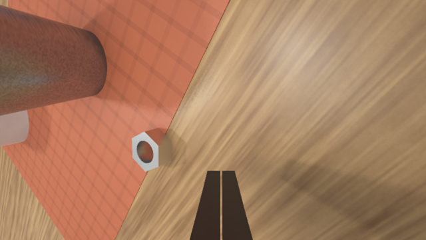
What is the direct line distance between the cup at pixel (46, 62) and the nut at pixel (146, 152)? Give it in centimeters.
~8.5 cm
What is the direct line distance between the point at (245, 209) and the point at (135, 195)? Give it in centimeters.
~10.3 cm
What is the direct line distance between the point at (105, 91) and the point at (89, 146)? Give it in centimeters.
~6.4 cm
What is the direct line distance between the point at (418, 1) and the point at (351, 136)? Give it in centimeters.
~5.7 cm
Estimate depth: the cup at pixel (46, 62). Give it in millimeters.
Roughly 141 mm from the viewpoint.
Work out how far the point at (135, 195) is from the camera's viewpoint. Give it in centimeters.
About 19.3 cm from the camera.
